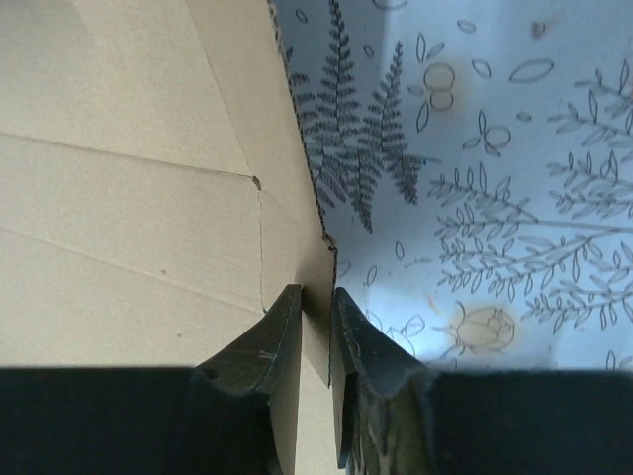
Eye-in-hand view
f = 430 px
### Which is closest to the camera between the spot at column 9, row 78 and the spot at column 202, row 34? Use a full sentence.
Comparing the spot at column 9, row 78 and the spot at column 202, row 34, the smaller distance from the camera belongs to the spot at column 202, row 34.

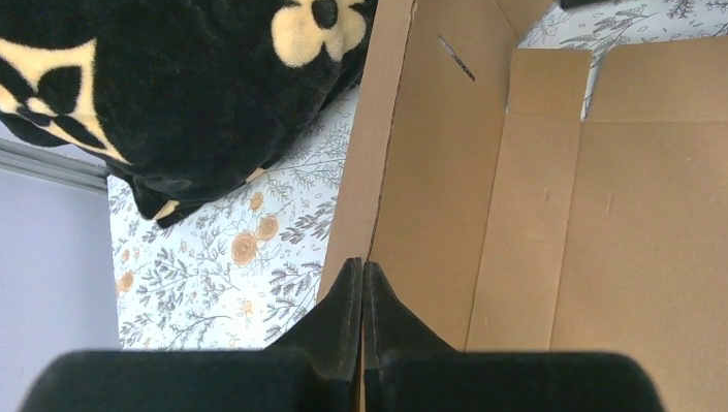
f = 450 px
### Which is closest to the camera between the spot at column 559, row 136 and the spot at column 673, row 320? Use a full sentence.
Comparing the spot at column 559, row 136 and the spot at column 673, row 320, the smaller distance from the camera belongs to the spot at column 673, row 320.

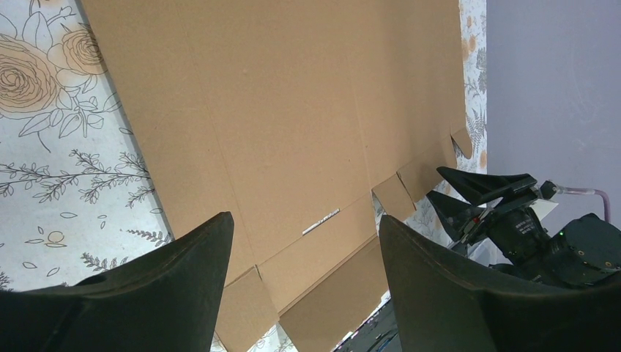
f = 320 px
### Which is closest to the camera between the spot at column 213, row 80 and the spot at column 369, row 23? Use a full sentence.
Comparing the spot at column 213, row 80 and the spot at column 369, row 23, the smaller distance from the camera belongs to the spot at column 213, row 80.

